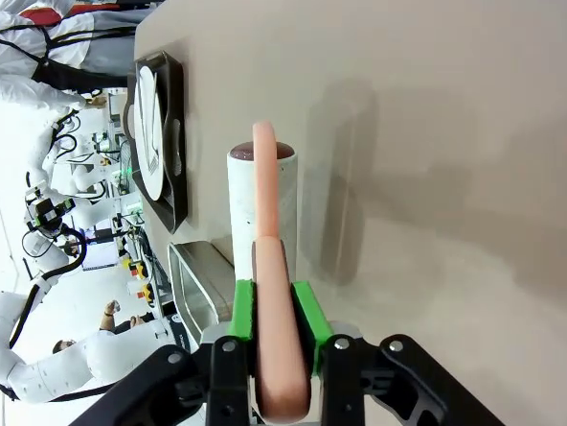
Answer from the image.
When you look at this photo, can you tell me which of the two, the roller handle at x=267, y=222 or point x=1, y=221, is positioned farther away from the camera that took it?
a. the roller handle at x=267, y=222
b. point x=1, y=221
b
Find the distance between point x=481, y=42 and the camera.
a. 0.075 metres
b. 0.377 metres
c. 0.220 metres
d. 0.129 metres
d
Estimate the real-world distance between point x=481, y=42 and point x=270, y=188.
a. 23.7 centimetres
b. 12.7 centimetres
b
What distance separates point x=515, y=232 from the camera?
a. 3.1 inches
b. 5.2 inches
b
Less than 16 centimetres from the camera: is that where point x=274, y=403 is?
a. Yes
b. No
a
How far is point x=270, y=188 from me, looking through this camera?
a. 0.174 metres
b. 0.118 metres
a
